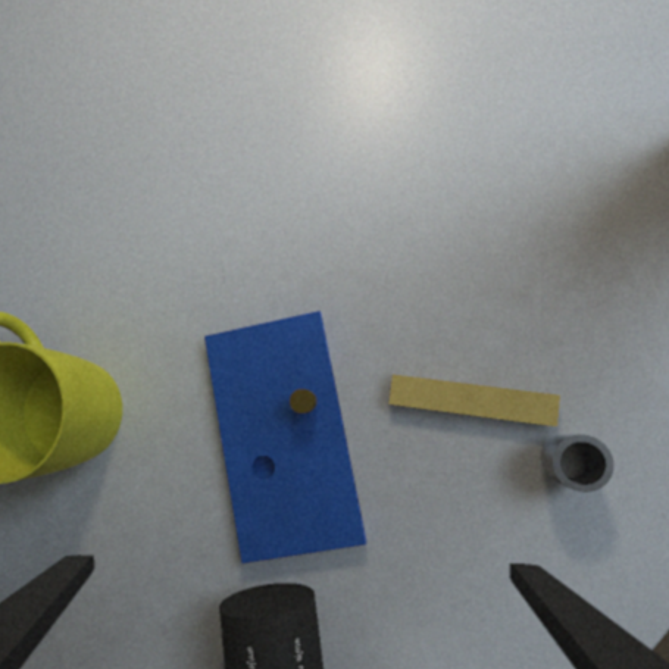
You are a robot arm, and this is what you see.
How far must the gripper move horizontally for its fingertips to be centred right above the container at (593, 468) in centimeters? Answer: 12.9
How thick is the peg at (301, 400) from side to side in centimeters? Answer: 1.5
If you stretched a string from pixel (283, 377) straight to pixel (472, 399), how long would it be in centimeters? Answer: 12.0
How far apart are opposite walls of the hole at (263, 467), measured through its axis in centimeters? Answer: 1.5
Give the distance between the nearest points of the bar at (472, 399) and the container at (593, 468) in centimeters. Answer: 0.5
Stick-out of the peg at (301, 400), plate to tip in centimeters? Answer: 1.6
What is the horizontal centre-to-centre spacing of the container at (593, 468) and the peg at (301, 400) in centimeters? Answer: 16.3
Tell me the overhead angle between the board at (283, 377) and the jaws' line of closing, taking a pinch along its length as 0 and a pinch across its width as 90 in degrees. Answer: 78
